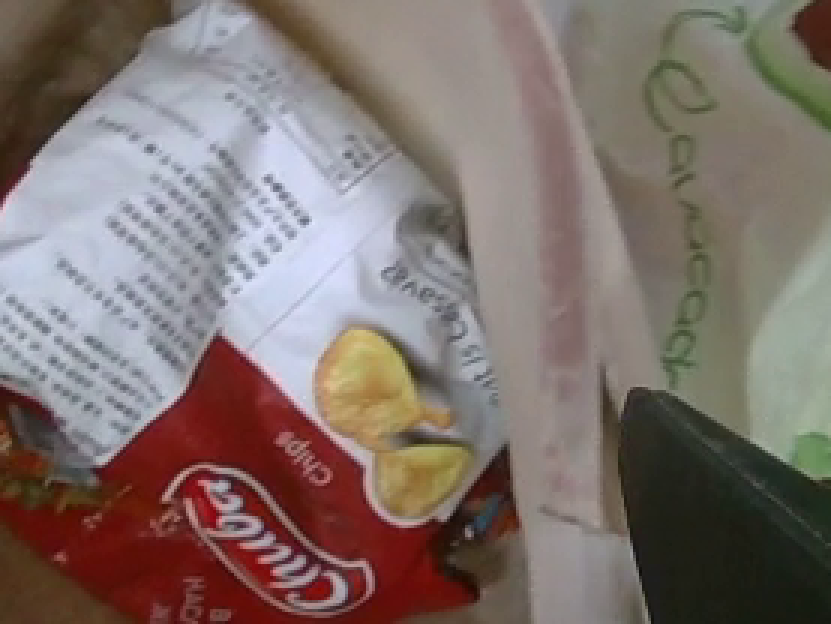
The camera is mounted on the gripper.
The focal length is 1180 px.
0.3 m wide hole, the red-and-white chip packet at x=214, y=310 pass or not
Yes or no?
Yes
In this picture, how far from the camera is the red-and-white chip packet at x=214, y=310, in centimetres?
Roughly 33.1 cm from the viewpoint.
